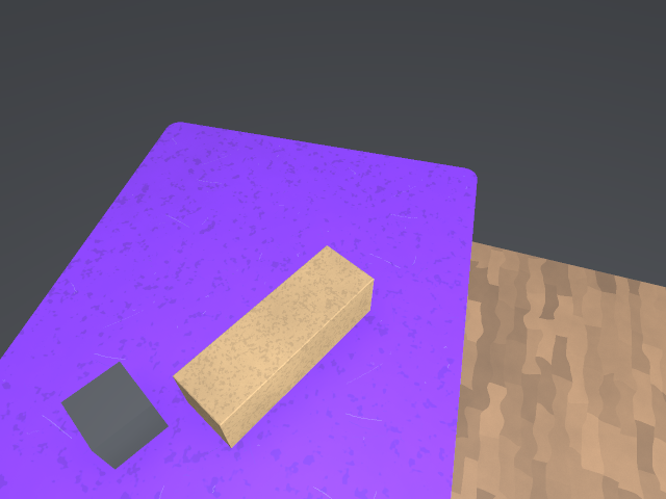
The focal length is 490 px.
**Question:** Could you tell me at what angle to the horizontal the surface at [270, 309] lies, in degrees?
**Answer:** 0°

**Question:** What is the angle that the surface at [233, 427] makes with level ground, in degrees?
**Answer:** 90°

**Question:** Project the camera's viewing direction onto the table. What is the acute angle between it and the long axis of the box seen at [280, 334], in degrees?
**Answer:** 42°

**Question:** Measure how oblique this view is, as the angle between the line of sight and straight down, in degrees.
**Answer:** 38°

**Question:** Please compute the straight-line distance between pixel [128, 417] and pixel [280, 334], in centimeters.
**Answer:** 14 cm

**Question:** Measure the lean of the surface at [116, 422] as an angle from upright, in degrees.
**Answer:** 89°

